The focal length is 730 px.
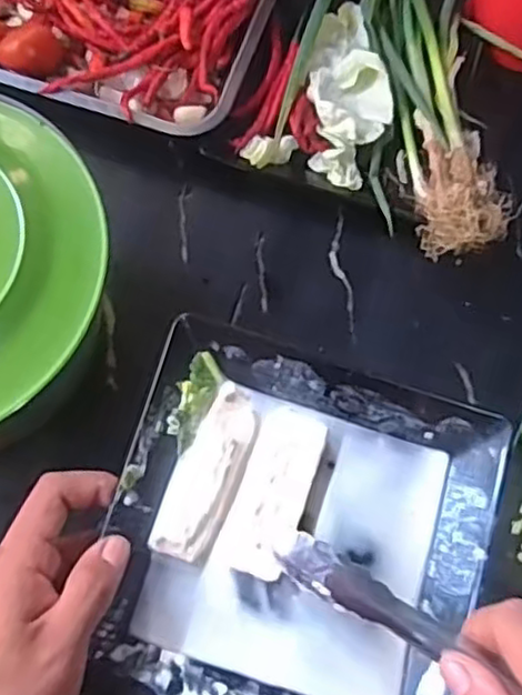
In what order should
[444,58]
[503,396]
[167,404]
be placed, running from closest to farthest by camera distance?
1. [167,404]
2. [503,396]
3. [444,58]

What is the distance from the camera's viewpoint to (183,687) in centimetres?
37.8

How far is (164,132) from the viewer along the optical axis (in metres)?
0.586

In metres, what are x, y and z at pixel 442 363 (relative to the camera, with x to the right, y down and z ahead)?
(0.136, 0.011, 0.565)

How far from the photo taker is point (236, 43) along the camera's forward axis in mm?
606

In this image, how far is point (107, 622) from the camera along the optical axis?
0.385m

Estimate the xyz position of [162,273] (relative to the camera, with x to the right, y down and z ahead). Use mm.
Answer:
(-78, -58, 569)

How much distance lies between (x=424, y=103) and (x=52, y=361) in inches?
14.88

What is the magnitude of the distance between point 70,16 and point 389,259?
338 millimetres

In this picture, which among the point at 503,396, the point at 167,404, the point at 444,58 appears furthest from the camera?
the point at 444,58

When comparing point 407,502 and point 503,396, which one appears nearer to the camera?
point 407,502

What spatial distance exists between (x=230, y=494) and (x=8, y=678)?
139 mm

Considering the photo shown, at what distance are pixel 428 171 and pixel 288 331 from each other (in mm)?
170

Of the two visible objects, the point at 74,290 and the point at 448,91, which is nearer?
the point at 74,290

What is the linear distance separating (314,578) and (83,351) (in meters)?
0.258

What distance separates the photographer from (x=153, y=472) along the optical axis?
0.398 meters

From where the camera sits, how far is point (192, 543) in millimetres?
395

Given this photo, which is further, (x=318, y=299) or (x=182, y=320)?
(x=318, y=299)

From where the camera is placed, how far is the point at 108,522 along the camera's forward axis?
1.258 feet

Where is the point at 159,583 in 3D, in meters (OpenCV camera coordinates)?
(-0.055, 0.125, 0.397)

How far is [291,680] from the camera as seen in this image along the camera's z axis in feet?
1.301

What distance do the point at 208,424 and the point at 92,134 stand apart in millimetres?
286

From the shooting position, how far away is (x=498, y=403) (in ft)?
1.806
